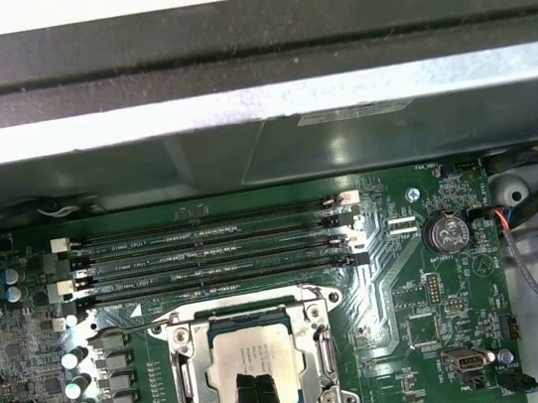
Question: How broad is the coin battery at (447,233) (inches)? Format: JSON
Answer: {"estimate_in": 0.9}

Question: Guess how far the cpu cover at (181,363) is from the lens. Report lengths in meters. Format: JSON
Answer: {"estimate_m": 0.202}

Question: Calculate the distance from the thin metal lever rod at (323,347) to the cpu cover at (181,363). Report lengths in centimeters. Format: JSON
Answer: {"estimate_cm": 7.3}

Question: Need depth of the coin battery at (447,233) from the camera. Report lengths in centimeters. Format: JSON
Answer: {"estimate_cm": 20.6}

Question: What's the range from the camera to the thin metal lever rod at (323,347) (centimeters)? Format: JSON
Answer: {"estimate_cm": 20.1}

